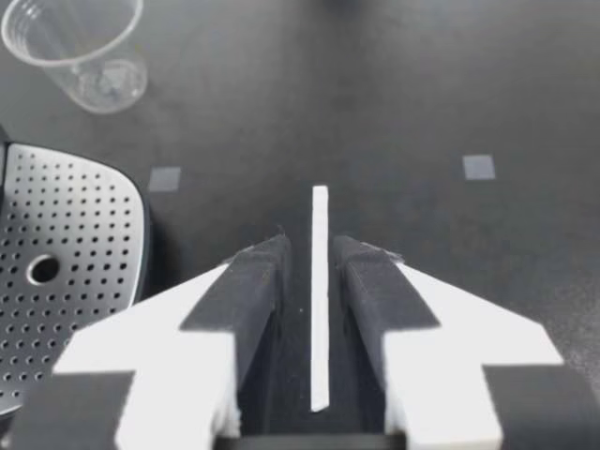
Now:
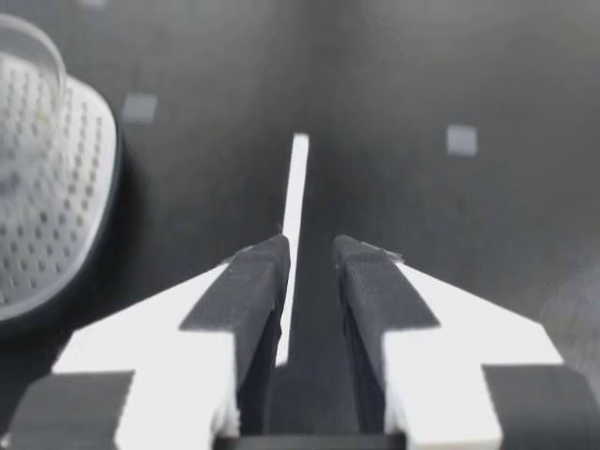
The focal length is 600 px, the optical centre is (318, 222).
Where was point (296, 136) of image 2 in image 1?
[315, 188]
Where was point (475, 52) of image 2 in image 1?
[481, 80]
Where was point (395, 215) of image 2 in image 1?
[420, 250]
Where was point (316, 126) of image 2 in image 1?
[333, 173]
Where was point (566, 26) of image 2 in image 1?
[570, 41]
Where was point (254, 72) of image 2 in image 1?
[268, 130]
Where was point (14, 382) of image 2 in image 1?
out of view
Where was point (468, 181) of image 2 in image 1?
[489, 207]
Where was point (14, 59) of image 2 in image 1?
[45, 150]
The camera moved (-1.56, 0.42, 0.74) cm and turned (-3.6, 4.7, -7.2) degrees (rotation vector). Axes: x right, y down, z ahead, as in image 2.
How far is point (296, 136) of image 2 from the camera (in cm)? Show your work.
Same point in image 1: (315, 188)
Lens distortion: small
With the camera's turn undone = (315, 188) rotated by (3.6, -4.7, 7.2) degrees = (272, 147)
Shift in x = 272 − 296 = -24 px
Pixels from centre = 272 − 318 = -46 px
Depth = (focal length × move right − pixels from centre × move ahead) / shift = (600 × (-1.56) − (-46) × 0.74) / (-24) = (-936 − (-34.04)) / (-24) = -901.96 / (-24) = 37.6 cm
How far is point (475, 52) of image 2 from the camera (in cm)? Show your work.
Same point in image 1: (481, 80)
Lens distortion: small
With the camera's turn undone = (481, 80) rotated by (3.6, -4.7, 7.2) degrees = (450, 61)
Shift in x = 450 − 475 = -25 px
Pixels from centre = 450 − 318 = 132 px
Depth = (focal length × move right − pixels from centre × move ahead) / shift = (600 × (-1.56) − 132 × 0.74) / (-25) = (-936 − 97.68) / (-25) = -1033.68 / (-25) = 41.3 cm
